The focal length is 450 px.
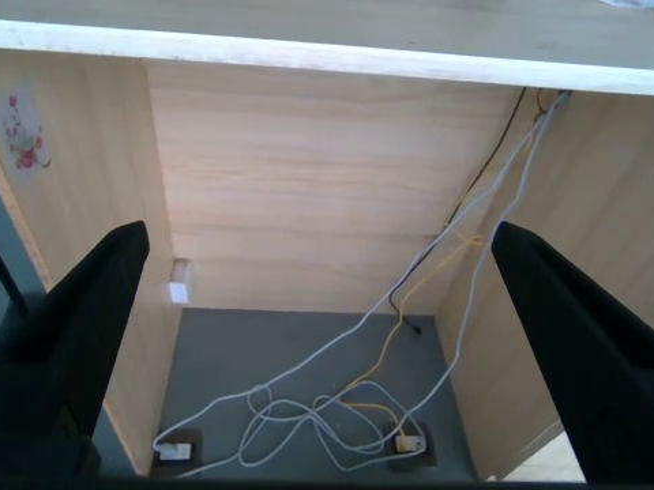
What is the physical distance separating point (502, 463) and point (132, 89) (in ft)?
3.568

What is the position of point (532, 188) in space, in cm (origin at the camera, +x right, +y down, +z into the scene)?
(42.1, -11.5, 97.0)

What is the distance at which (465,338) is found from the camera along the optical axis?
4.003ft

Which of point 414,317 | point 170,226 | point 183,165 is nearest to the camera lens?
point 183,165

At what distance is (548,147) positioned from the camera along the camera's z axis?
0.929 m

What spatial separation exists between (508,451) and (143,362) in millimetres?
817

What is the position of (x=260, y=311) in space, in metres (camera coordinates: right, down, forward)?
(-0.200, 0.204, 1.351)

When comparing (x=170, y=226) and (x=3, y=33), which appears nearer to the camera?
(x=3, y=33)

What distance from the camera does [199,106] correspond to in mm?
873

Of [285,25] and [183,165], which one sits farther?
[183,165]

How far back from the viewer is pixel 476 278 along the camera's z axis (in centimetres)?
117.6

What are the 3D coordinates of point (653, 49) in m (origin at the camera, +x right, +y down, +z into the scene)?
(0.221, -0.133, 0.329)

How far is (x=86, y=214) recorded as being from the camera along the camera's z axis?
0.576m

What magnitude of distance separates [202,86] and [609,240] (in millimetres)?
759

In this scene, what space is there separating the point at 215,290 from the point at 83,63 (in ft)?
2.672

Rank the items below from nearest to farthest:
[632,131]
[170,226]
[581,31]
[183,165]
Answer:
1. [581,31]
2. [632,131]
3. [183,165]
4. [170,226]

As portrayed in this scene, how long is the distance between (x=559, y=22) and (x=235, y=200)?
798mm

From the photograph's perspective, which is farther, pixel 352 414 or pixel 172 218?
pixel 352 414

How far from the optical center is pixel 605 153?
31.28 inches

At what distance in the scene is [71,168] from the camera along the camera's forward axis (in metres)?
0.523

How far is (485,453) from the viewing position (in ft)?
3.623

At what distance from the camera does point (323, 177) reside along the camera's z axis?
102.5cm

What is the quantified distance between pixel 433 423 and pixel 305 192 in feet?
2.283
